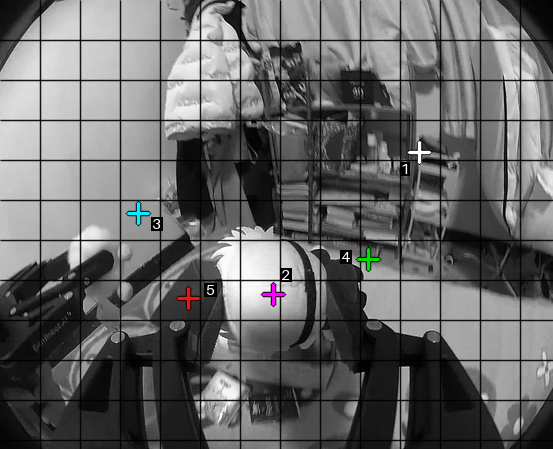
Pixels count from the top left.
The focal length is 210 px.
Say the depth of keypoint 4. 105.6cm
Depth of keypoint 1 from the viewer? 70.2cm
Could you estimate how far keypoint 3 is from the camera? 103.2cm
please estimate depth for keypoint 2 9.5cm
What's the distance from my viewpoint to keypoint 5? 32.6cm
